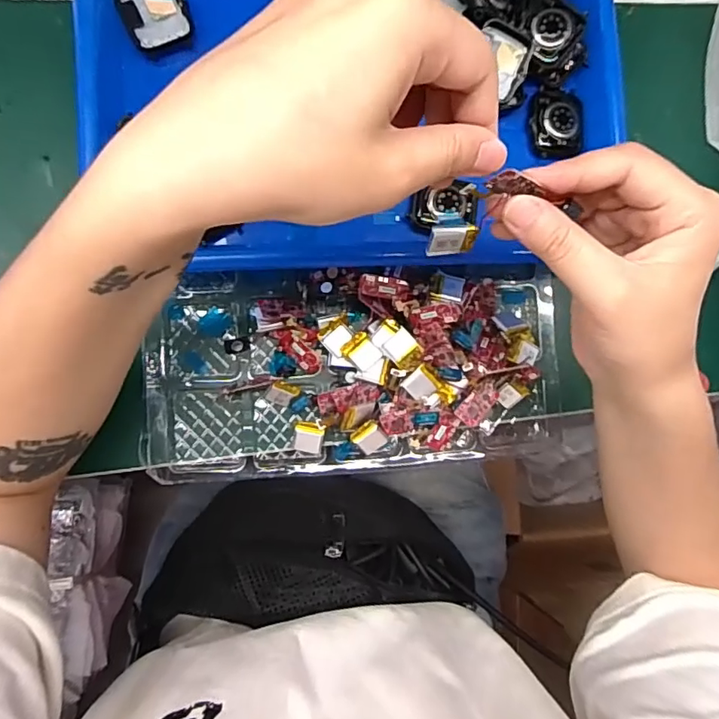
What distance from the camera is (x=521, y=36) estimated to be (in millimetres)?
335

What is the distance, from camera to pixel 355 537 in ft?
1.400

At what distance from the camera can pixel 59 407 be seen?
221 mm

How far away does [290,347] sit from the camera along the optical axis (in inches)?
12.98

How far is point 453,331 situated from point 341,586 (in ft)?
0.681

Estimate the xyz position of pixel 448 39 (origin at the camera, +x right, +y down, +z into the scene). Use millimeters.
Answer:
(26, -94, 157)

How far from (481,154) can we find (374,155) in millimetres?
53

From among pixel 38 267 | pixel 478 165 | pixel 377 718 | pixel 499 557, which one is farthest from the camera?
pixel 499 557

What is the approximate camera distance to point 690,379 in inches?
9.91

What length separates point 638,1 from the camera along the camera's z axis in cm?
38.9

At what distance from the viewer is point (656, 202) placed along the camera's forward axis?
0.708ft

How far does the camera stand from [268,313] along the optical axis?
0.317 metres

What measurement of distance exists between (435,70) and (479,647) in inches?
12.75

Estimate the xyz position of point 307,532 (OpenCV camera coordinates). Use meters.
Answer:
(-0.041, 0.135, 0.420)

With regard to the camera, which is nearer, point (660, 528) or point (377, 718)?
point (377, 718)

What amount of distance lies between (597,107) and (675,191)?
17.0cm

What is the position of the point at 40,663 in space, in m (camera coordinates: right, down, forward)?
(-0.138, 0.132, 0.233)

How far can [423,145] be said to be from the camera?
17.6 cm

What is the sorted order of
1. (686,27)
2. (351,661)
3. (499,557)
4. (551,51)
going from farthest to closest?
(499,557)
(686,27)
(551,51)
(351,661)

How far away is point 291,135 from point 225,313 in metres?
0.204

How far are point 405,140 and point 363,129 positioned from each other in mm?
21

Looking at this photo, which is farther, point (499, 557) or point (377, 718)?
point (499, 557)
